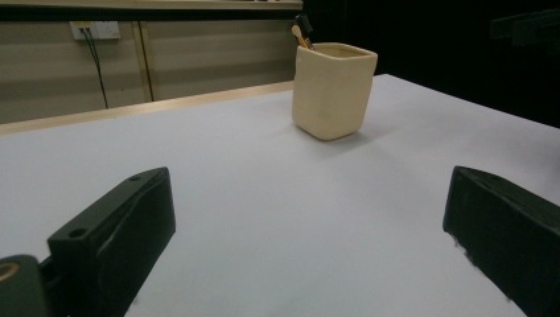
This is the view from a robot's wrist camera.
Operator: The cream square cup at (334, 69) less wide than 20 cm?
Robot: Yes
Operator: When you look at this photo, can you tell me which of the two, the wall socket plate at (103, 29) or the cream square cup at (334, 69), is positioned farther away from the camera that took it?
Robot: wall socket plate
